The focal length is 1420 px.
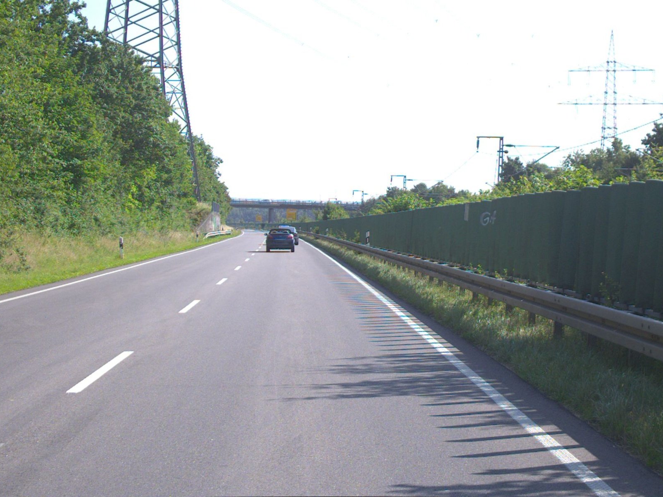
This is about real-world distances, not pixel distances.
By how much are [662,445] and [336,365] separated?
6.17 m

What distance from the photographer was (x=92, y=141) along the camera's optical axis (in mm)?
62579

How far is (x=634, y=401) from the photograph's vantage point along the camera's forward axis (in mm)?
11241

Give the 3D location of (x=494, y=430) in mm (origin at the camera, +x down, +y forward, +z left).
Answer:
(1361, 10680, -1222)

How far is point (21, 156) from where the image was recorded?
48.7 meters

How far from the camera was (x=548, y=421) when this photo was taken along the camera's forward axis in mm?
11239

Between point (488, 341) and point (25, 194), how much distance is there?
38.0 meters

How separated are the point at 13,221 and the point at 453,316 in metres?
22.2

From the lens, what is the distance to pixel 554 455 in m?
9.54

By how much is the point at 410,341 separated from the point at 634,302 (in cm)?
537

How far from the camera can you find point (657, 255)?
1316 centimetres

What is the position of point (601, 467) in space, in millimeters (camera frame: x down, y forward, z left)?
(1395, 9130, -1731)

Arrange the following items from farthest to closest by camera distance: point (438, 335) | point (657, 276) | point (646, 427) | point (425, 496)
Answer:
point (438, 335)
point (657, 276)
point (646, 427)
point (425, 496)

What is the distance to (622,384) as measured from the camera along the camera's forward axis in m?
12.4

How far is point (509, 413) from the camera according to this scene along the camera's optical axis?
11629 millimetres

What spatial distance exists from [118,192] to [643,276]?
6160cm

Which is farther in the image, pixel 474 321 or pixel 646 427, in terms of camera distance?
pixel 474 321

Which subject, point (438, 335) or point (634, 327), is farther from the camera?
point (438, 335)

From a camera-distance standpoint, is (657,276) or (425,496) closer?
(425,496)

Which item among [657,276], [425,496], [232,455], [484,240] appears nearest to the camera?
[425,496]

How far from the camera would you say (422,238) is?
39.8 meters

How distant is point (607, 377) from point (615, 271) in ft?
8.21

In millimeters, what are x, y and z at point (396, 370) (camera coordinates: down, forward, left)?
(1283, 14984, -686)
